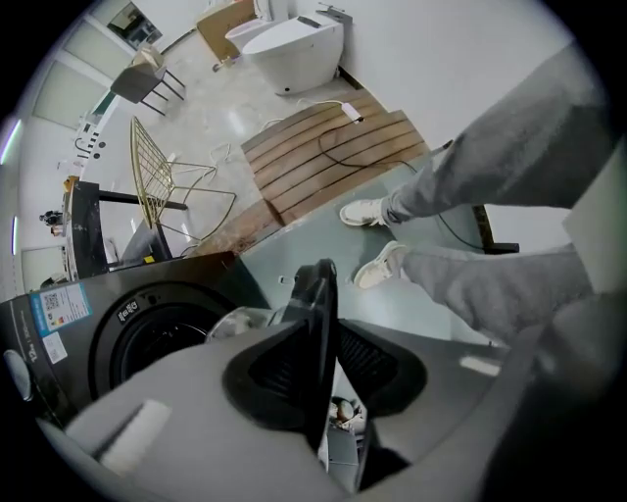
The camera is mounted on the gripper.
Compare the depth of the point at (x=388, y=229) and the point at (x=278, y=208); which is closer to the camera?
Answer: The point at (x=388, y=229) is nearer.
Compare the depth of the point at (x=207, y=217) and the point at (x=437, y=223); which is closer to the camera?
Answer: The point at (x=437, y=223) is nearer.
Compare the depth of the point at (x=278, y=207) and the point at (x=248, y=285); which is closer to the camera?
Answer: The point at (x=248, y=285) is nearer.
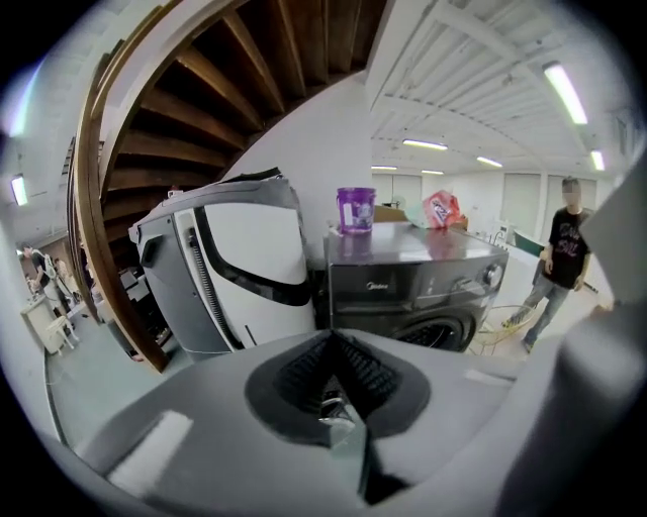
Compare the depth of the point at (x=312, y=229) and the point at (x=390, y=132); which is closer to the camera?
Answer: The point at (x=312, y=229) is nearer.
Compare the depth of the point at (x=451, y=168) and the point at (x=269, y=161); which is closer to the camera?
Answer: The point at (x=269, y=161) is nearer.
